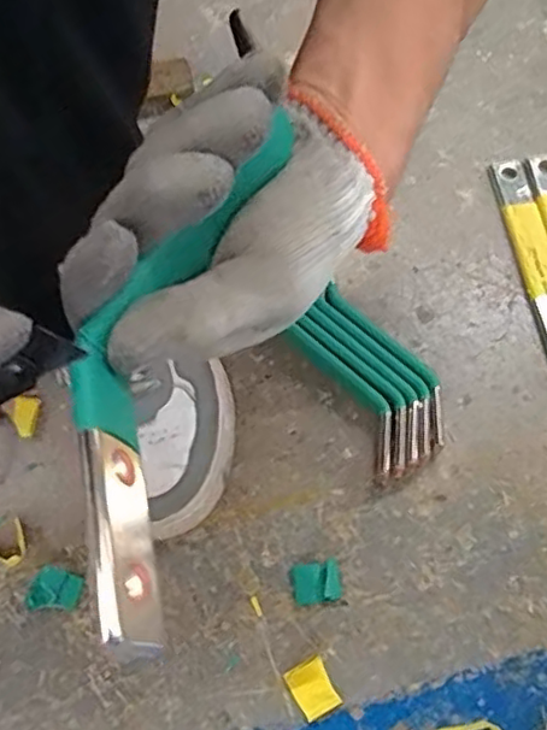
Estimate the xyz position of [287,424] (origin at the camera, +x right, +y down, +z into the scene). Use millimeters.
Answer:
(11, 45, 533)

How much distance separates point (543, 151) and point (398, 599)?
39.5 cm

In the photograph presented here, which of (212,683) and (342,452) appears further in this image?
(342,452)

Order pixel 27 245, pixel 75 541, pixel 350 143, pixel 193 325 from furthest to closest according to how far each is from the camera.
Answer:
pixel 75 541, pixel 27 245, pixel 350 143, pixel 193 325

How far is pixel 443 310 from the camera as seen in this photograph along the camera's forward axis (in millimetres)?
560

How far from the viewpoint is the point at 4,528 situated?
0.510 metres

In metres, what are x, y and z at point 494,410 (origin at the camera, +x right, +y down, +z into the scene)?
(0.170, 0.035, 0.531)

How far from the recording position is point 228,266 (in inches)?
10.13

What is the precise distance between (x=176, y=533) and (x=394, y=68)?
0.335 metres

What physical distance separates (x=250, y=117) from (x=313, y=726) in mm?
390

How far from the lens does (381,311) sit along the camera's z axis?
56.2 cm

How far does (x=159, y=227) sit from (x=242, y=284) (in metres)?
0.034

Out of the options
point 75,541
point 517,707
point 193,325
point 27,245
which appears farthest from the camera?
point 75,541

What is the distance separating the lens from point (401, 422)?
1.667ft

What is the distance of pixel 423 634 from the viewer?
1.561 feet

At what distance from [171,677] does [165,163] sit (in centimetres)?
36.2

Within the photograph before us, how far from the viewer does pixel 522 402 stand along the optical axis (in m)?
0.531

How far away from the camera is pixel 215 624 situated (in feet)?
1.591

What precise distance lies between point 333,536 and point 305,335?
0.489ft

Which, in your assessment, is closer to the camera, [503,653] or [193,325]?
[193,325]

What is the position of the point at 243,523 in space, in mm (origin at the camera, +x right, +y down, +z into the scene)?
(-21, 115, 509)

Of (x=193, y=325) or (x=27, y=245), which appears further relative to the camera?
(x=27, y=245)

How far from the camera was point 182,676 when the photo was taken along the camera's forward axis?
1.553ft
